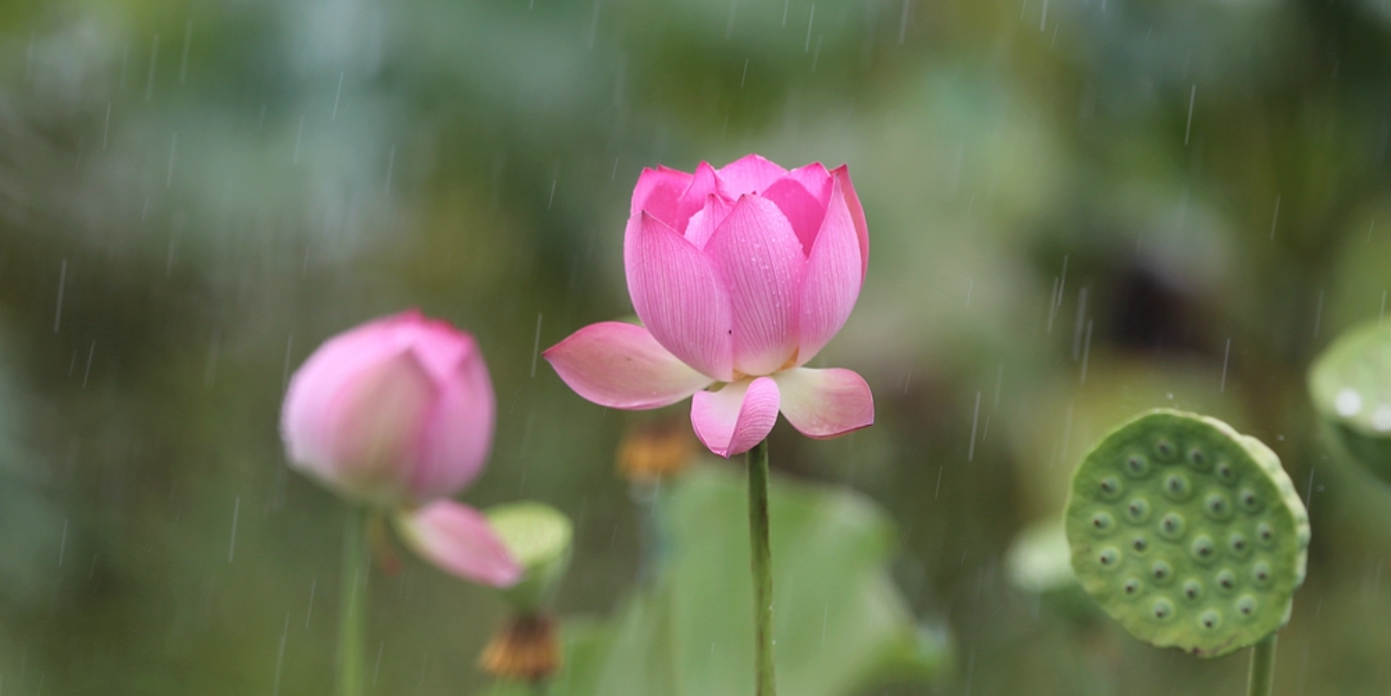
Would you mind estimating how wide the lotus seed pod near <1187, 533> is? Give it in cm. 9.4
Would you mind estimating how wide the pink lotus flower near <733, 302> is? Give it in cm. 12.8
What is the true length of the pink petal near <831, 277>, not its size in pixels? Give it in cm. 8.0
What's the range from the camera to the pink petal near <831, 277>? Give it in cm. 60.4
